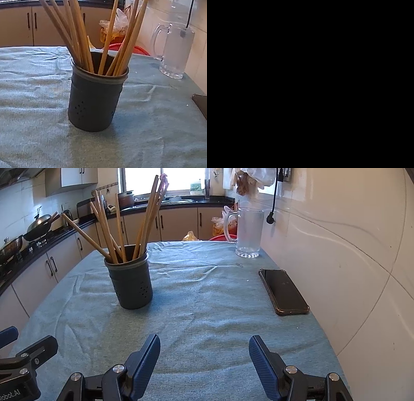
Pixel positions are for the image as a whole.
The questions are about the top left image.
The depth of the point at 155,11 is 1008 millimetres.
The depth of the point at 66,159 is 235 millimetres.
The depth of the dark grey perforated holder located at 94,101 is 263 millimetres.
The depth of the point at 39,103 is 327 millimetres.
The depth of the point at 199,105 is 439 millimetres.
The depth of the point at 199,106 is 437 millimetres.
